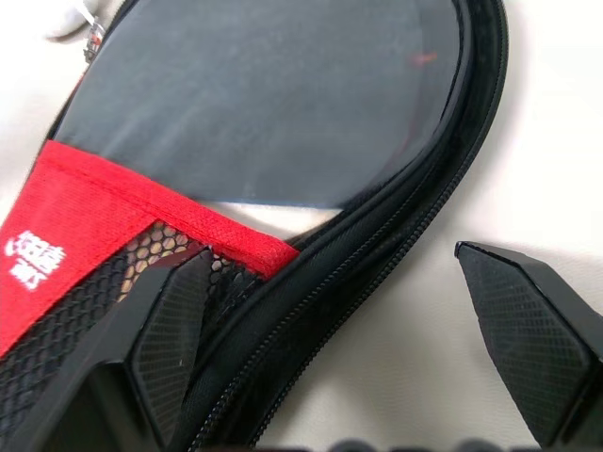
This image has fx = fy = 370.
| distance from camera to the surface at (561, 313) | 6.5 centimetres. |
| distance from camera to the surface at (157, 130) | 14.2 centimetres. |
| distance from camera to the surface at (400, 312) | 10.6 centimetres. |
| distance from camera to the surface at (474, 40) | 13.0 centimetres. |
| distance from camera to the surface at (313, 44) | 15.0 centimetres. |
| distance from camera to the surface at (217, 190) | 12.4 centimetres. |
